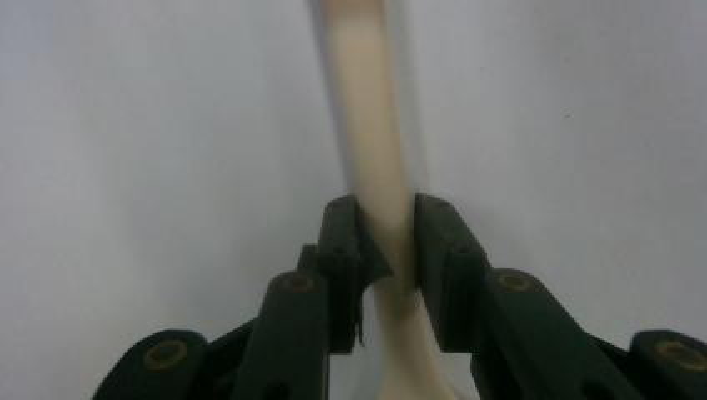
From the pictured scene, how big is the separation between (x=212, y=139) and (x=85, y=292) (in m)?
0.065

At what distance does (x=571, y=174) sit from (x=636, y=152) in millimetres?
20

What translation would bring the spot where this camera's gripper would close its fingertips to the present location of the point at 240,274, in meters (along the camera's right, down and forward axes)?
(-0.044, 0.017, 0.001)

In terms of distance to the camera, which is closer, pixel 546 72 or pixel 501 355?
pixel 501 355

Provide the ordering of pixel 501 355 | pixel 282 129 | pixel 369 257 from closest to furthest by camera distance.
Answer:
1. pixel 501 355
2. pixel 369 257
3. pixel 282 129

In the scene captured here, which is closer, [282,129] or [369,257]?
[369,257]

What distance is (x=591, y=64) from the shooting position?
0.105m

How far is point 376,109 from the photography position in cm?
8.8

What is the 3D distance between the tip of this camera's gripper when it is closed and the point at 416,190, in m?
0.015

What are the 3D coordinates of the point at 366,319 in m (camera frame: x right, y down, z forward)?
(0.004, 0.033, 0.099)

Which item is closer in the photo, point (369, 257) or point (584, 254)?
point (369, 257)

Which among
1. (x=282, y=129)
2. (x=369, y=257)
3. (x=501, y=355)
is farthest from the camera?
(x=282, y=129)

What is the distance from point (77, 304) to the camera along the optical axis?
11.6cm

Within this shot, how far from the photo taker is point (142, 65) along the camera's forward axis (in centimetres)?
10.8

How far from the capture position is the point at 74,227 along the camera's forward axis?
11.3 centimetres

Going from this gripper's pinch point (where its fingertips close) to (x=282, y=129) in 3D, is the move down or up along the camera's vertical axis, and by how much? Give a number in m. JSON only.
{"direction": "up", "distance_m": 0.028}

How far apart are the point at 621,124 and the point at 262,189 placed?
0.357 feet

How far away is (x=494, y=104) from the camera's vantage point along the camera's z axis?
10.7 cm

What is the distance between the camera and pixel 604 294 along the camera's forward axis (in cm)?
11.2

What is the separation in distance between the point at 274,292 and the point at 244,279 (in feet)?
0.179

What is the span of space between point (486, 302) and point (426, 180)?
50 millimetres

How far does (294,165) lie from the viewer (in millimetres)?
110

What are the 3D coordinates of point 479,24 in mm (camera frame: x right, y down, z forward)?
(37, -51, 105)

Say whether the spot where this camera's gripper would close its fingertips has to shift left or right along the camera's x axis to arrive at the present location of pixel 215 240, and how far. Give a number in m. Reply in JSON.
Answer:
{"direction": "left", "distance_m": 0.051}

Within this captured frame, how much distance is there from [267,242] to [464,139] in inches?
2.65

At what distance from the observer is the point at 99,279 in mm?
115

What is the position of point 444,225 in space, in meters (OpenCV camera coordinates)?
(0.020, 0.006, 0.078)
